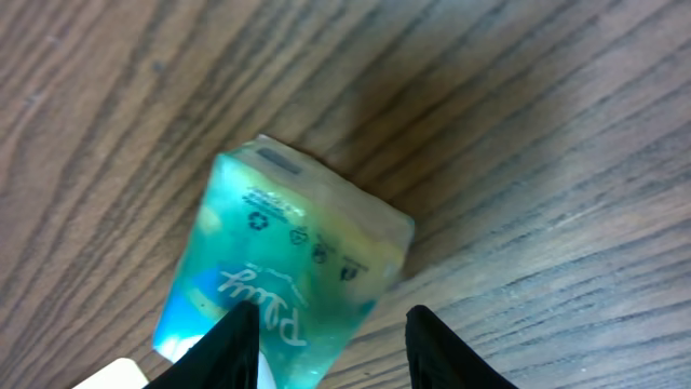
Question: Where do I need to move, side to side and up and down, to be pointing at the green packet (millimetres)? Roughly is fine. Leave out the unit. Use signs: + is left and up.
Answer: (+10, +26)

